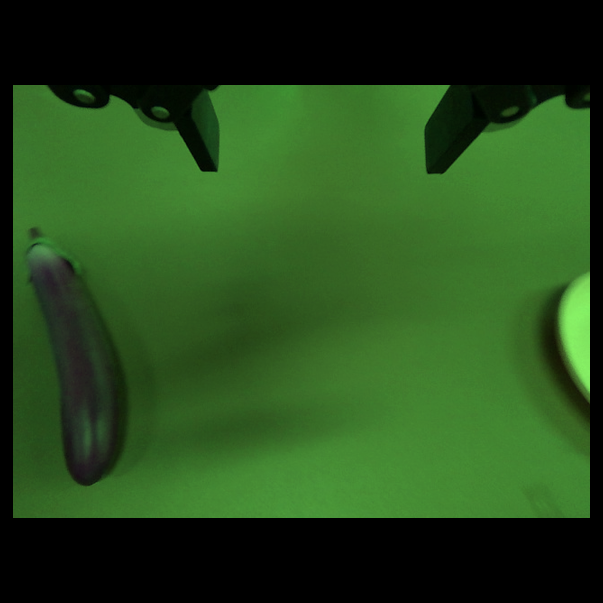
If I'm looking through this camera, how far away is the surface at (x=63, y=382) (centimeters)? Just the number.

26.7

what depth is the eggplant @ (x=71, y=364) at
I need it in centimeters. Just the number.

27.2

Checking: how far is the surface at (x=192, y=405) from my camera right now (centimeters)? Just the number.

29.1

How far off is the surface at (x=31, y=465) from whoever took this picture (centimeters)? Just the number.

26.1

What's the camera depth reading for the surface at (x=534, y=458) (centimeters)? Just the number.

29.3

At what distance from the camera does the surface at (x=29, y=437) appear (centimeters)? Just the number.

27.0

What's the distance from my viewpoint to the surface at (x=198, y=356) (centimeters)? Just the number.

31.4

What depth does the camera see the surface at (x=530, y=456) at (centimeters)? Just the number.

29.4

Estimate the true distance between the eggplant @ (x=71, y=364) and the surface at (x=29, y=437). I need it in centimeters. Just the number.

6.5

